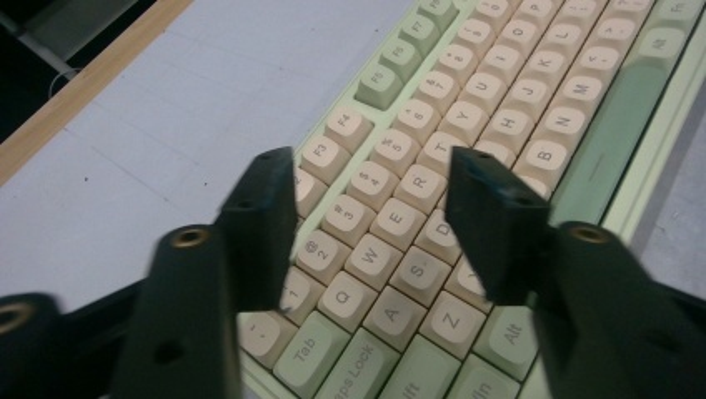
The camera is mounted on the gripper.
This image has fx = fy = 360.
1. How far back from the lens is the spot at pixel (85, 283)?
214 mm
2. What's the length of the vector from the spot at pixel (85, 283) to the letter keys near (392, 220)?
192 mm
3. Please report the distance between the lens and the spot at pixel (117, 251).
219 mm
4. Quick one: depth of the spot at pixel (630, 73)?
152 mm
